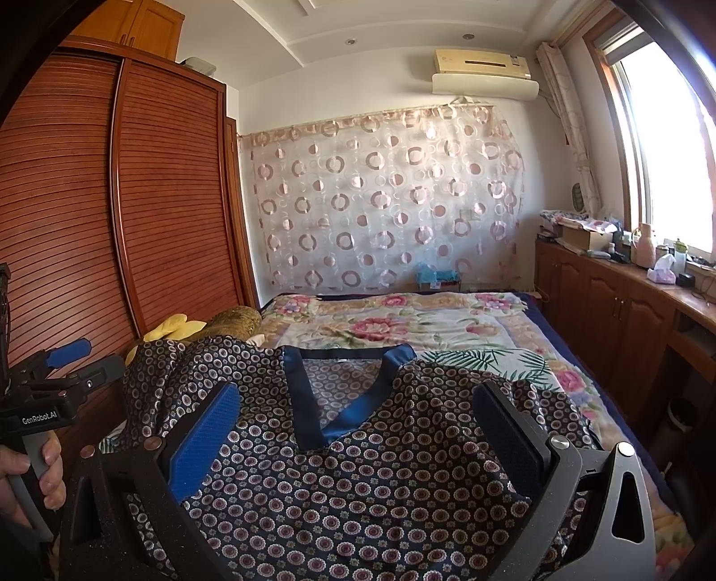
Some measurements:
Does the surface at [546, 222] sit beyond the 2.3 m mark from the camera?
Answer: nope
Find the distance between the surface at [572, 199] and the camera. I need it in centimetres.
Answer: Depth: 156.0 cm.
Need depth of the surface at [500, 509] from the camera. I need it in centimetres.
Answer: I'd say 16.6 cm.
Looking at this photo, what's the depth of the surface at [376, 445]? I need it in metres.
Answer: Estimated at 0.269 m.
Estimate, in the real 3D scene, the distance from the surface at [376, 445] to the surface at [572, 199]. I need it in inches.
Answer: They're about 91.2 in apart.
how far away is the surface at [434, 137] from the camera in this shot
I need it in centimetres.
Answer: Depth: 166.9 cm.
